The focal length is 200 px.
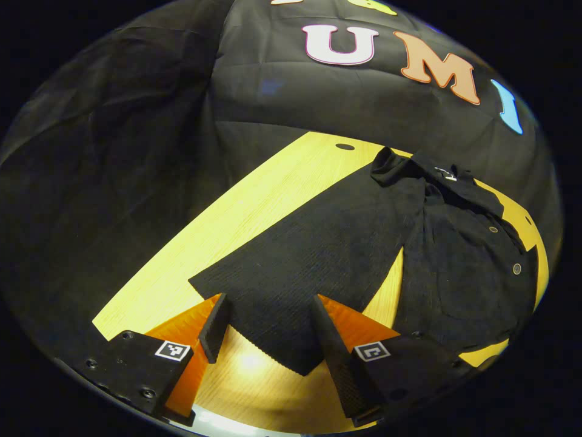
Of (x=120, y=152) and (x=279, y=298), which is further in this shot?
(x=120, y=152)

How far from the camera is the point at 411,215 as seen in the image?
215 mm

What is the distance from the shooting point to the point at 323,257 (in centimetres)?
16.8

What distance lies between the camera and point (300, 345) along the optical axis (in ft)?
0.341

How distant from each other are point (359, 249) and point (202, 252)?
0.151 metres

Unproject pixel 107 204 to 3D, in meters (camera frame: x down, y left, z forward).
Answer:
(-0.045, 0.482, 0.333)

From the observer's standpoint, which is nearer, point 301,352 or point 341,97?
point 301,352

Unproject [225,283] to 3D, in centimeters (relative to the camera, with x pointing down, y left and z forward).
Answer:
(6.0, 5.2, 14.1)

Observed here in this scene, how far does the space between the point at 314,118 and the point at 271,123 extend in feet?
0.586

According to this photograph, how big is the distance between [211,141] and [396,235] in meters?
0.850

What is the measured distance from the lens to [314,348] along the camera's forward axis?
4.00 inches

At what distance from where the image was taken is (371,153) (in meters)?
0.435

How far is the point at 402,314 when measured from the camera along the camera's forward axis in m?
0.119

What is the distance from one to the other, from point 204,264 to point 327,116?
0.674 metres

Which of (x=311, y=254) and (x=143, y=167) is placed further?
(x=143, y=167)

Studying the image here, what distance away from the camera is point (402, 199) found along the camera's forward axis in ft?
0.805

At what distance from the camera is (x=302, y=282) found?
146 millimetres

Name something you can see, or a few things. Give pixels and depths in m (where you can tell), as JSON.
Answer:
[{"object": "black button-front garment", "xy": [460, 267]}, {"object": "wooden table", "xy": [248, 206], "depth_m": 0.224}]
